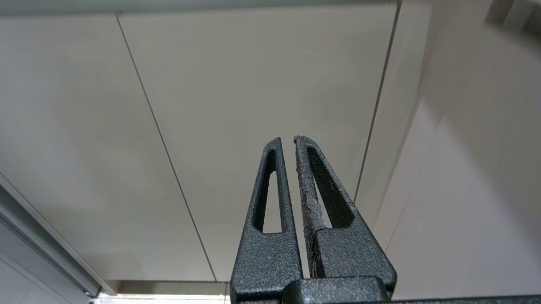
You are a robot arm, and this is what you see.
**Find which of pixel (156, 21) and pixel (229, 229) lies farther from the camera.**
Pixel (229, 229) is the farther one.

**Pick the farther one: pixel (191, 113) or pixel (113, 55).**
Farther: pixel (191, 113)

**What's the length of the vector from pixel (266, 113) to pixel (130, 109) in cm?**
Just about 22.9 cm.

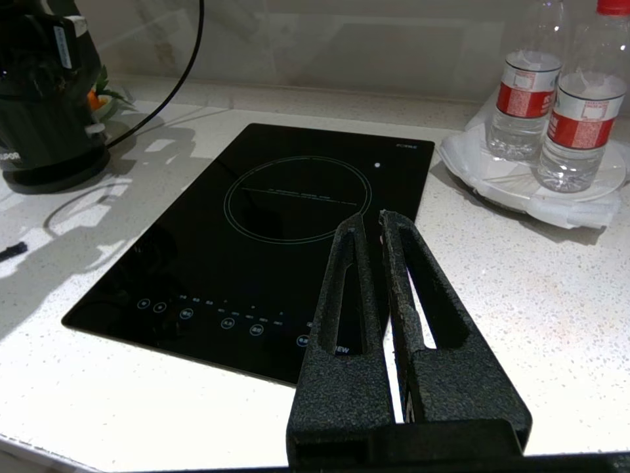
**Find which of pixel (204, 343) and pixel (514, 68) lies farther from the camera.**
Pixel (514, 68) is the farther one.

**Pick the farther one: pixel (113, 105) or pixel (384, 195).**
Farther: pixel (113, 105)

**What's the length of the vector from pixel (69, 380) to pixel (384, 195) in cm?**
Just about 39.2 cm.

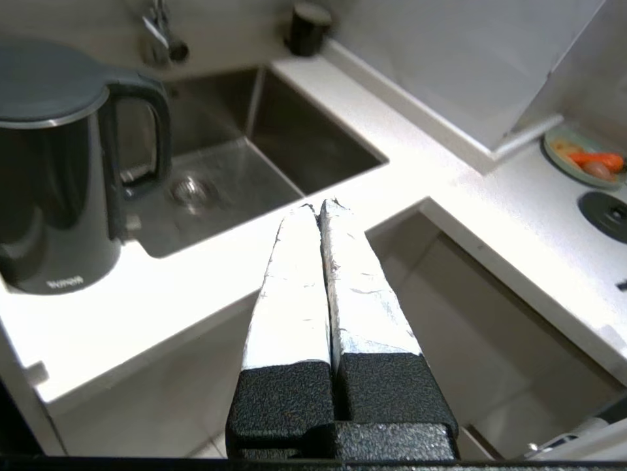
**Find which of pixel (122, 370) and pixel (520, 444) lies farther from the camera.**
Pixel (520, 444) is the farther one.

**What's the length of the vector from pixel (243, 23) to pixel (341, 42) in cm?**
Just about 23.8 cm.

